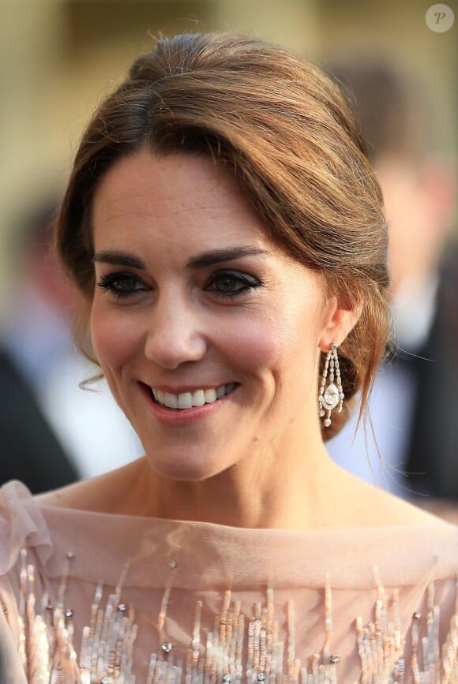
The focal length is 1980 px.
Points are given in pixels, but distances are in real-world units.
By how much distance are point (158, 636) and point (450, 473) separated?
310 centimetres

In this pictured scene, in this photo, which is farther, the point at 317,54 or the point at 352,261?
the point at 317,54

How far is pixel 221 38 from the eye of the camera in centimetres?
454

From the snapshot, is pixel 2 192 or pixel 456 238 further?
pixel 2 192

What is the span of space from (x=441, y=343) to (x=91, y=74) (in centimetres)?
452

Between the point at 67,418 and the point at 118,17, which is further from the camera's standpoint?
the point at 118,17

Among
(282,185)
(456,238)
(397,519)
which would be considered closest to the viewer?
(282,185)

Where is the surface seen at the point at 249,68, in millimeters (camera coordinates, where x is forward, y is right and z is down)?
(4320, 46, -597)

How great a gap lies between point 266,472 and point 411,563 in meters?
0.40

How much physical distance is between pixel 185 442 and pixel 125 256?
1.34 ft

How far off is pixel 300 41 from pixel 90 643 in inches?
211

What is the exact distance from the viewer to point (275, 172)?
404cm

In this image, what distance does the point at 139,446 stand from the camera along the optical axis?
24.0ft

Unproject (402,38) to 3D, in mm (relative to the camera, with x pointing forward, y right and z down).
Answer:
(7965, 696, -1221)

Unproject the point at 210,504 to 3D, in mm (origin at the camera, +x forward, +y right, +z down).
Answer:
(4687, -44, 384)

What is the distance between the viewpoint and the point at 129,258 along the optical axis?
4.13m

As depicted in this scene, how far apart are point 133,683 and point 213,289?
916mm

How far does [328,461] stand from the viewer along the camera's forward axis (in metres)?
4.94

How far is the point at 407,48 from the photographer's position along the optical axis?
7.71 metres

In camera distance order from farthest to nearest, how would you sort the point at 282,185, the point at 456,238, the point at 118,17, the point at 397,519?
the point at 118,17 > the point at 456,238 > the point at 397,519 > the point at 282,185

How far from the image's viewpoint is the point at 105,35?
36.2 feet

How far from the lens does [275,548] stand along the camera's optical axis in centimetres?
457

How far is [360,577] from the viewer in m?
4.57
